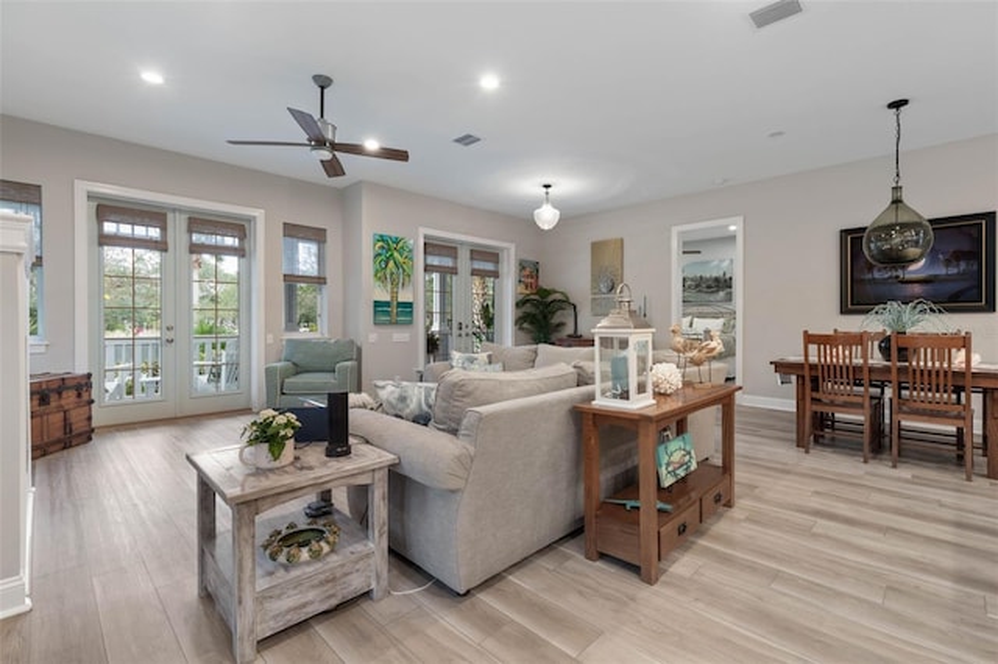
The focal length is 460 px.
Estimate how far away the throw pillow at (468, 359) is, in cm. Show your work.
Edge pixels: (451, 360), (491, 361)
Actual size ≈ 36.6 cm
Apparent size = √((491 - 451)² + (361 - 360)²) = 40 px
Depth = focal length × actual size / apparent size = 460 × 36.6 / 40 = 420.9 cm
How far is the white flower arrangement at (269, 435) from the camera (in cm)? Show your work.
Edge pixels: (296, 415), (271, 460)
Actual size ≈ 18.7 cm
Apparent size = √((296 - 271)² + (460 - 415)²) = 51 px
Depth = focal length × actual size / apparent size = 460 × 18.7 / 51 = 168.7 cm
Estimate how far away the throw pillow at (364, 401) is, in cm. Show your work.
Edge pixels: (348, 403), (377, 403)
Actual size ≈ 15.4 cm
Apparent size = 377 - 348 = 29 px
Depth = focal length × actual size / apparent size = 460 × 15.4 / 29 = 244.3 cm
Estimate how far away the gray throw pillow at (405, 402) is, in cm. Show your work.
Edge pixels: (374, 398), (435, 398)
Actual size ≈ 29.7 cm
Apparent size = 435 - 374 = 61 px
Depth = focal length × actual size / apparent size = 460 × 29.7 / 61 = 224.0 cm
